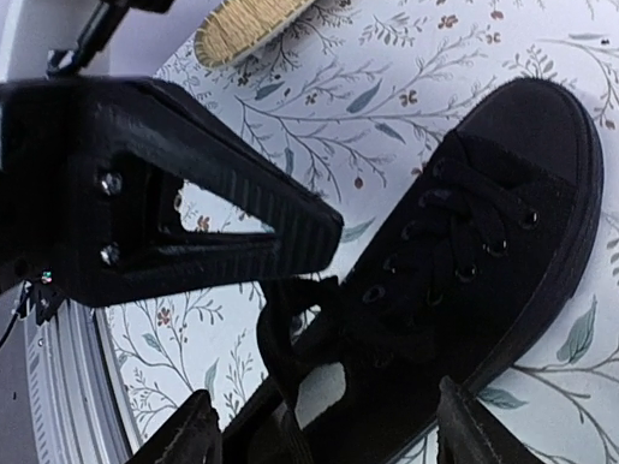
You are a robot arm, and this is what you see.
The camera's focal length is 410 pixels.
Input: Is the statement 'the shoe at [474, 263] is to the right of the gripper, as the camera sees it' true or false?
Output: True.
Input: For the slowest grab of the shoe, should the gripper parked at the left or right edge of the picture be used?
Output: Left.
